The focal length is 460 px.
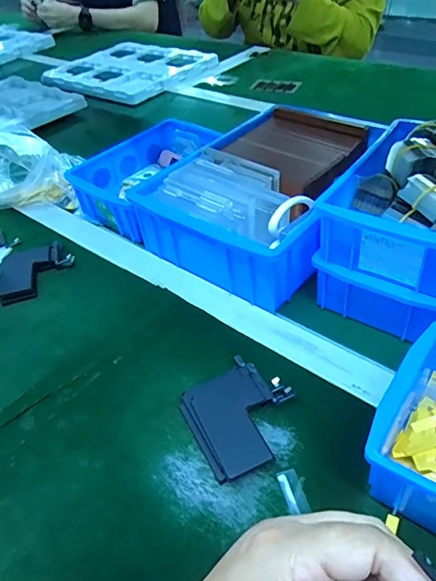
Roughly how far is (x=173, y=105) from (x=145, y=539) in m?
0.937

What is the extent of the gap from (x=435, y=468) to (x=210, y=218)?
0.294 meters

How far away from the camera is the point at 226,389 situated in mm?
385

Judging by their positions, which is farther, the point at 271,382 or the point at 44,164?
the point at 44,164

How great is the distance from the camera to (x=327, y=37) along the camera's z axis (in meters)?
1.168

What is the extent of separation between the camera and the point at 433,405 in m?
0.341

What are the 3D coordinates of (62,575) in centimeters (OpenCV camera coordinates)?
(-10.1, 18.5, 29.7)

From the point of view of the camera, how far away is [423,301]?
1.232ft

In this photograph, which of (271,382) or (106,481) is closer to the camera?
(106,481)

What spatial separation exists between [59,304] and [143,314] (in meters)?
0.098

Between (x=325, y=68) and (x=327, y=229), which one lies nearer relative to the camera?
(x=327, y=229)

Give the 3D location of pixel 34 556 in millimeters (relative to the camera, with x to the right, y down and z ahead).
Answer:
(-123, 179, 307)

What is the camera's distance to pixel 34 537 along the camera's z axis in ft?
1.036

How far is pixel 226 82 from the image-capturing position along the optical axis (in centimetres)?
101.1

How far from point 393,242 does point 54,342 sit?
0.327 metres

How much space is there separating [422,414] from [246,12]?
1.313 metres

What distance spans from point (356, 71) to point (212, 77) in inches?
12.50

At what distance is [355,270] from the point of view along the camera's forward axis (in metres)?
0.401

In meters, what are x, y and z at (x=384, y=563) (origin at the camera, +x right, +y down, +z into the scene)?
(0.062, 0.102, 0.170)

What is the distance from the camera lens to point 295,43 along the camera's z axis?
126.2 centimetres

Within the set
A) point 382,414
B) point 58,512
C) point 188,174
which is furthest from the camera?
point 188,174

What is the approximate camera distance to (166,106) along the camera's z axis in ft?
3.383

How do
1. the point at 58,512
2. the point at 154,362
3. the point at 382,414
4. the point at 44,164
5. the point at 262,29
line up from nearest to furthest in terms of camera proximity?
the point at 382,414, the point at 58,512, the point at 154,362, the point at 44,164, the point at 262,29
